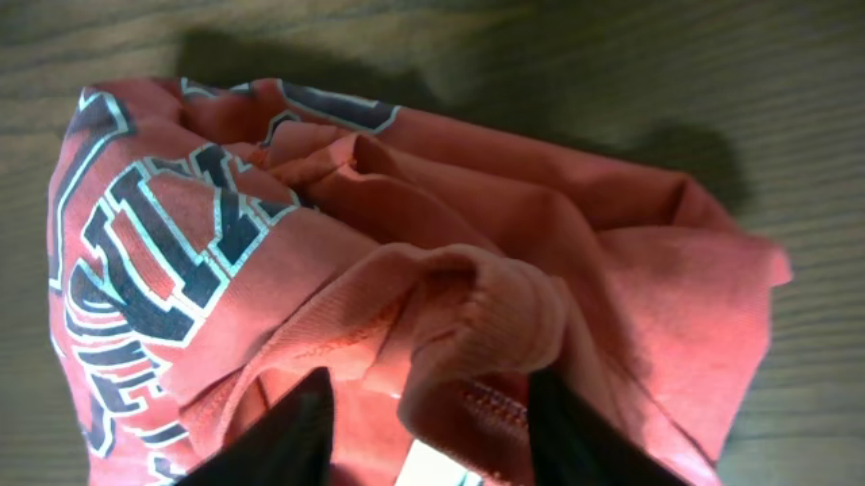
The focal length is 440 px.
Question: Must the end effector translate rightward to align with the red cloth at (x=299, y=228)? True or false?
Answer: false

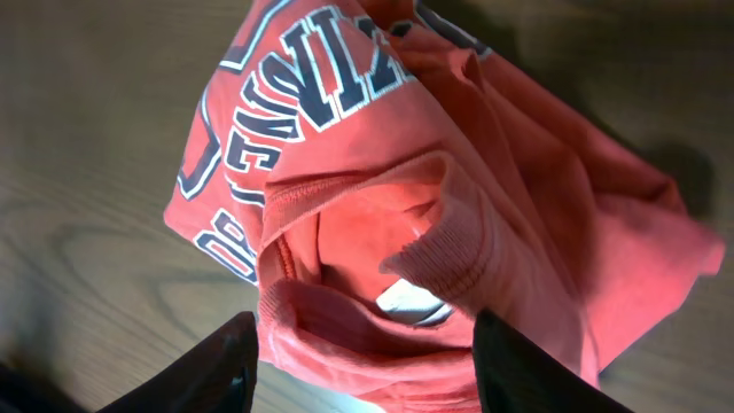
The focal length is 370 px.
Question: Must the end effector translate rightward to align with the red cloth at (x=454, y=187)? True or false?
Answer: true

